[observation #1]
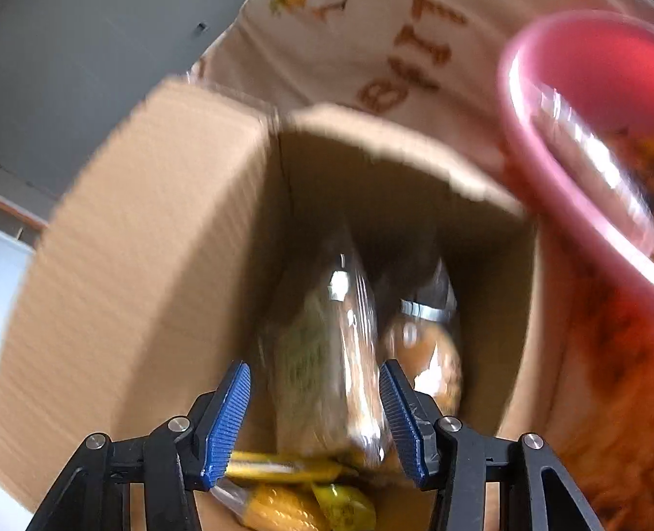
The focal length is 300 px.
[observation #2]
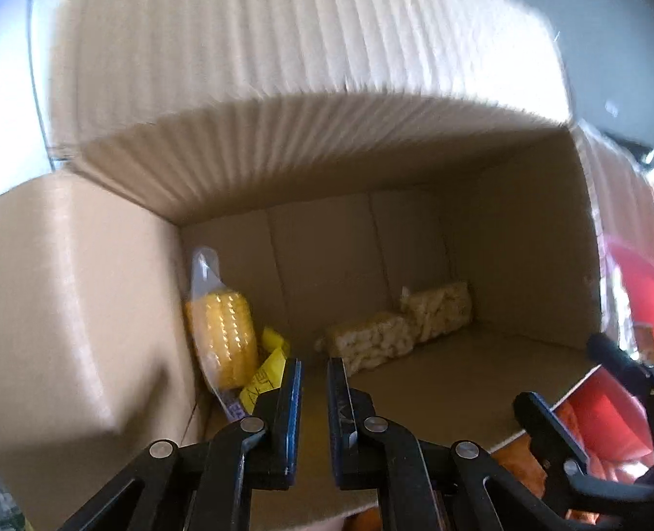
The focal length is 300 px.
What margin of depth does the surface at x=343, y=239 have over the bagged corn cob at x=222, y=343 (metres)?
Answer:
Depth difference is 0.077 m.
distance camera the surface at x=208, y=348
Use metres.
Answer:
Depth: 0.185 m.
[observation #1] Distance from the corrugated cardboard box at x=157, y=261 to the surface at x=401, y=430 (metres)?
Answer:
About 0.113 m, straight-line.
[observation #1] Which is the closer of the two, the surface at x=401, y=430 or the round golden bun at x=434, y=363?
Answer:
The surface at x=401, y=430 is nearer.
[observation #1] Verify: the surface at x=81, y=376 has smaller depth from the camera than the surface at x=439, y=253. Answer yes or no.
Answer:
Yes.
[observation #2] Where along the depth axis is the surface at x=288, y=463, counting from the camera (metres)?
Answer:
Approximately 0.065 m.
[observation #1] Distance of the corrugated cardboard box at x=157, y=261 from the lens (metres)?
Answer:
Around 0.112 m.
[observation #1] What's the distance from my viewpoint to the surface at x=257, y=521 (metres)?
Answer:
Estimated at 0.163 m.
